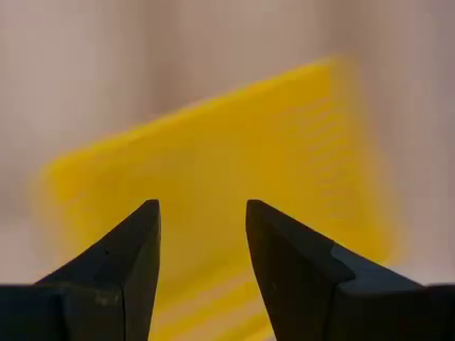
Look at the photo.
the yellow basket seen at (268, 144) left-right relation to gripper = right
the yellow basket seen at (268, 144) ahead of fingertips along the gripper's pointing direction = 11.6 centimetres
